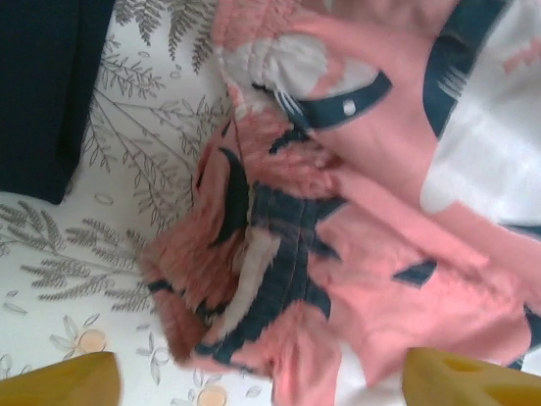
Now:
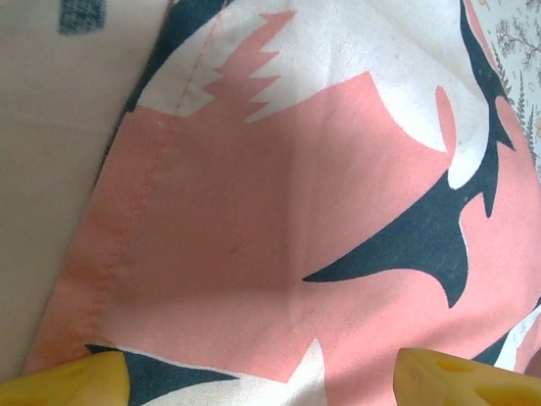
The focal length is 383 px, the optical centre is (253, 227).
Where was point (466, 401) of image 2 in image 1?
on the gripper
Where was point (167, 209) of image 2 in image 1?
out of view
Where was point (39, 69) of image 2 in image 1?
out of view
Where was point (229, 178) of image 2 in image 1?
out of view
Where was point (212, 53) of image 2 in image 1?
out of view
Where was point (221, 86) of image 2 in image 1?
out of view
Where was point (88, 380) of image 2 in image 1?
on the gripper
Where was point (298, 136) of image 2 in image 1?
out of view
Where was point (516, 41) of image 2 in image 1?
out of view
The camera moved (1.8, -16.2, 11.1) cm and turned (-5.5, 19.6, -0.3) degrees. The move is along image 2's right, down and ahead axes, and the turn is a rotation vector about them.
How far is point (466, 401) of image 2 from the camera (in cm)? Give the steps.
In image 1: it moves with the camera, so can't triangulate
Depth ≈ 6.5 cm
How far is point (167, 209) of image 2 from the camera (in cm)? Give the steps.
In image 1: out of view, so can't triangulate
Depth ≈ 9.8 cm
